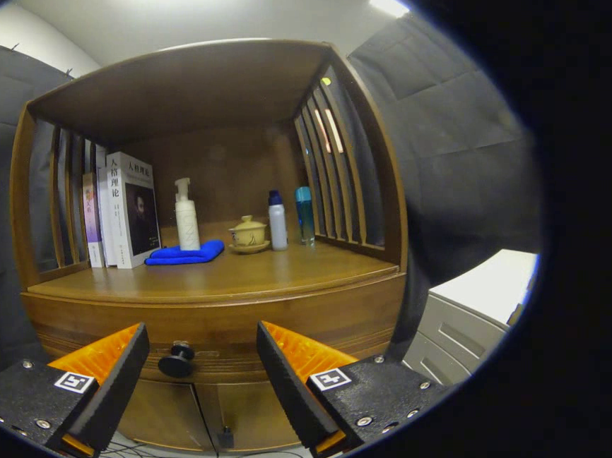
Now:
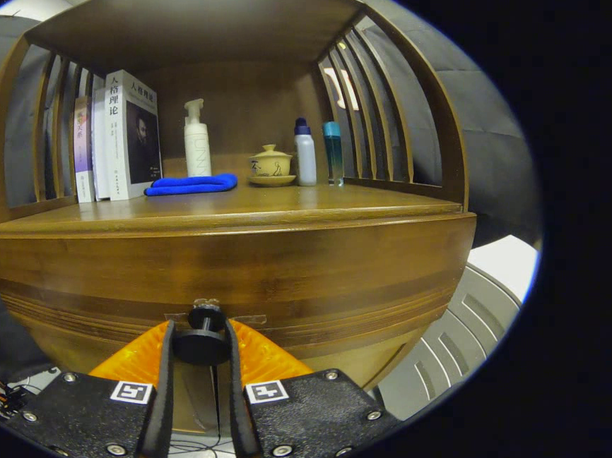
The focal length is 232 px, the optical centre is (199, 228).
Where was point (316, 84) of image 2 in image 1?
[292, 143]
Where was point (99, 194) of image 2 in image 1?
[108, 262]
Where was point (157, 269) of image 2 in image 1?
[150, 329]
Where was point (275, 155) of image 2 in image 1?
[251, 227]
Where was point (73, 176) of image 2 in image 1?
[85, 244]
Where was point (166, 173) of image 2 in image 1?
[163, 241]
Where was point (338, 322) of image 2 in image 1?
hidden
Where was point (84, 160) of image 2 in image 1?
[94, 233]
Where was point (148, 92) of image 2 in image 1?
[144, 167]
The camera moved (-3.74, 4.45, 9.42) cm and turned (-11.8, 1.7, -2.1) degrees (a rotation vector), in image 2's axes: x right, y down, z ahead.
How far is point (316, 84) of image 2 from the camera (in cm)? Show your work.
In image 1: (292, 143)
Lens distortion: too large to triangulate
Estimated depth ≈ 39.6 cm
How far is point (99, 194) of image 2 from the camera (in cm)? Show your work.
In image 1: (108, 262)
Lens distortion: too large to triangulate
Estimated depth ≈ 37.5 cm
